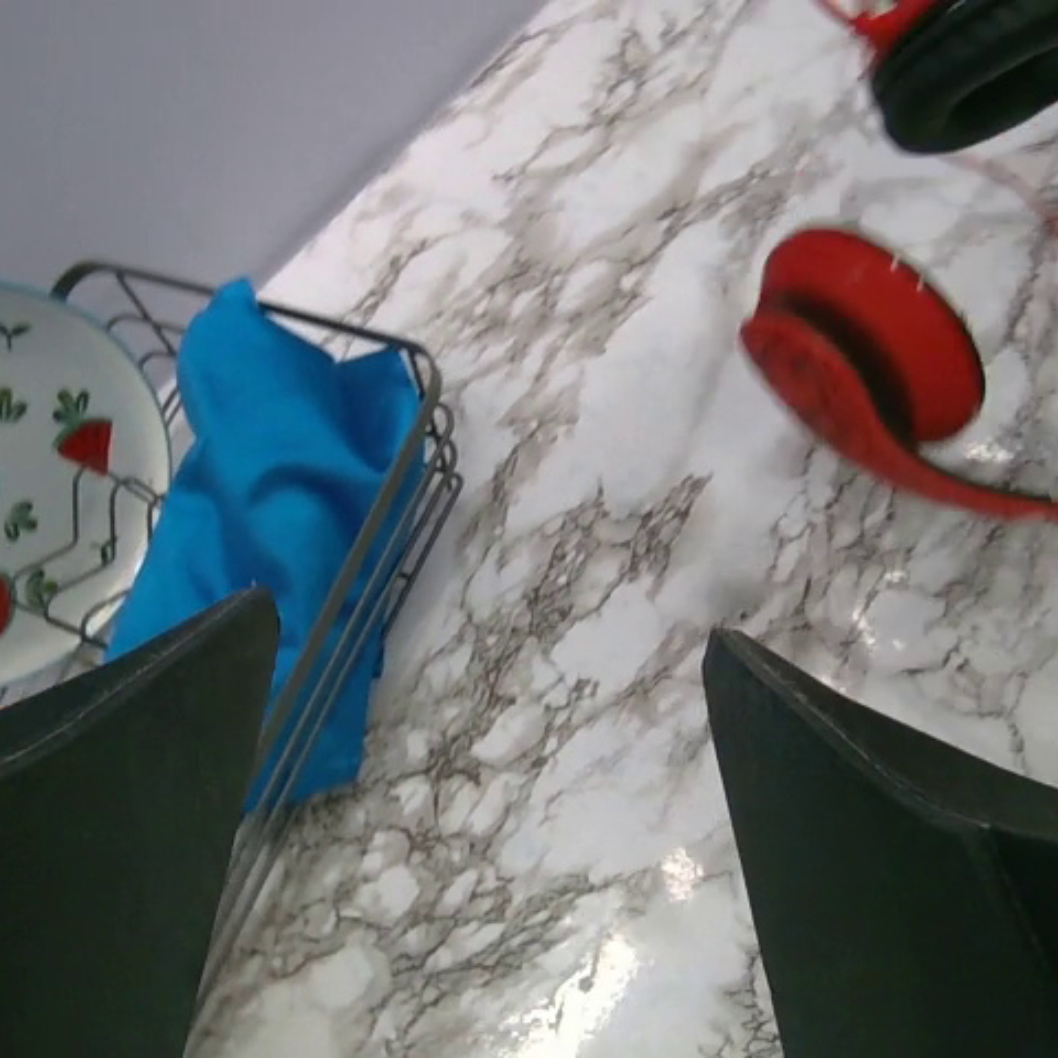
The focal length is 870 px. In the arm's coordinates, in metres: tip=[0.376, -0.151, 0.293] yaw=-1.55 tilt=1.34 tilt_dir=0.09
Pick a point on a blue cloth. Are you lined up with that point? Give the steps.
Blue cloth: pixel (300, 430)
Going straight down, the gripper lands at: (656, 837)
Gap right in the image ≈ -0.127 m
Gap up in the image ≈ 0.157 m
Image right, in the arm's axes = (cos(yaw), sin(yaw)) = (cos(-1.55), sin(-1.55)) = (0.021, -1.000)
Image up, in the arm's axes = (-sin(yaw), cos(yaw)) = (1.000, 0.021)
Move = gap right * image right + gap up * image up = -0.127 * (0.021, -1.000) + 0.157 * (1.000, 0.021) = (0.154, 0.130) m
Goal = tip + move = (0.376, -0.151) + (0.154, 0.130) = (0.530, -0.021) m
Length of the move = sqrt(0.154^2 + 0.130^2) = 0.202 m
Lined up (within 0.02 m)? 0.202 >= 0.02, so no
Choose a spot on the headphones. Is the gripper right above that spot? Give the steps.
Headphones: pixel (849, 336)
Going straight down, the gripper lands at: (656, 837)
Gap right in the image ≈ 0.087 m
Gap up in the image ≈ 0.118 m
Image right, in the arm's axes = (cos(yaw), sin(yaw)) = (cos(-1.55), sin(-1.55)) = (0.021, -1.000)
Image up, in the arm's axes = (-sin(yaw), cos(yaw)) = (1.000, 0.021)
Move = gap right * image right + gap up * image up = 0.087 * (0.021, -1.000) + 0.118 * (1.000, 0.021) = (0.120, -0.085) m
Goal = tip + move = (0.376, -0.151) + (0.120, -0.085) = (0.496, -0.236) m
Length of the move = sqrt(0.120^2 + (-0.085)^2) = 0.147 m
Lined up (within 0.02 m)? 0.147 >= 0.02, so no
